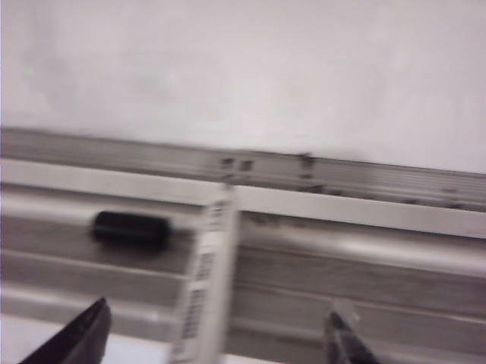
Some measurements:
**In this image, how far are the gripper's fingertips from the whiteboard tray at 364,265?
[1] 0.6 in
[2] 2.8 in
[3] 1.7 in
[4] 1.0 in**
[2] 2.8 in

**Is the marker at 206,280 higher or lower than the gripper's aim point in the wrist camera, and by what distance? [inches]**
0.4 in up.

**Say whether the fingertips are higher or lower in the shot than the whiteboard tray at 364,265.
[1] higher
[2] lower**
[2] lower

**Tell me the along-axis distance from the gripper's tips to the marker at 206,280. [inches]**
0.3 in.

